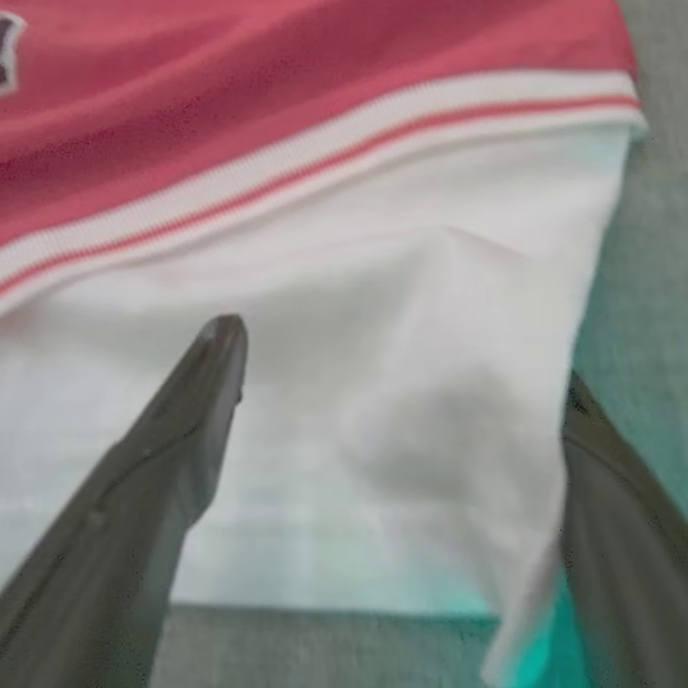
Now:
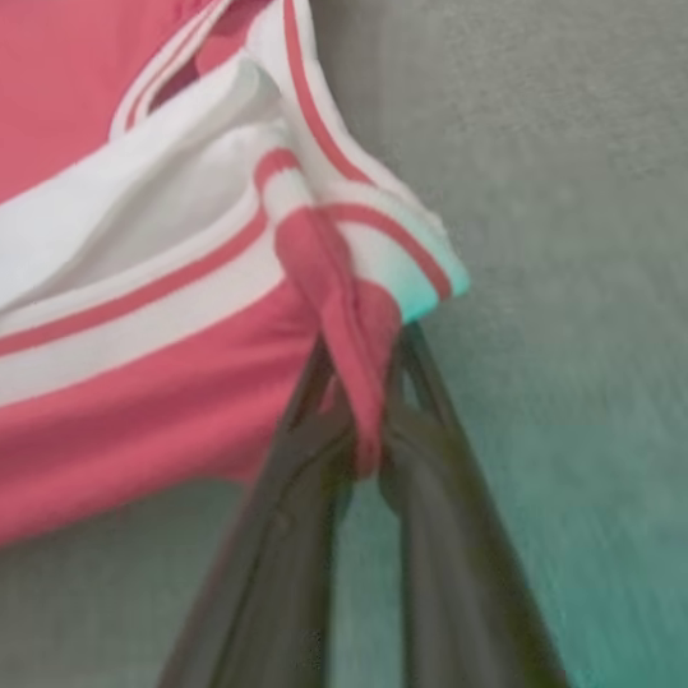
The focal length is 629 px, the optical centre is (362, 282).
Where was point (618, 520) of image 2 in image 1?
out of view
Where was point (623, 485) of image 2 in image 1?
out of view
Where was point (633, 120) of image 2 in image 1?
out of view
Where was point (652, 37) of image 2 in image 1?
out of view
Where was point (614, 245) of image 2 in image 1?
out of view
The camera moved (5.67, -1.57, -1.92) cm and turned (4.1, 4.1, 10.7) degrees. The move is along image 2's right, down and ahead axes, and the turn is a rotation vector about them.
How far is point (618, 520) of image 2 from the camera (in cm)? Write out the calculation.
Same point in image 1: out of view, so can't triangulate
Estimated depth ≈ 11.7 cm
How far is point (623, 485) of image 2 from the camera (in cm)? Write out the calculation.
Same point in image 1: out of view, so can't triangulate
Estimated depth ≈ 12.0 cm
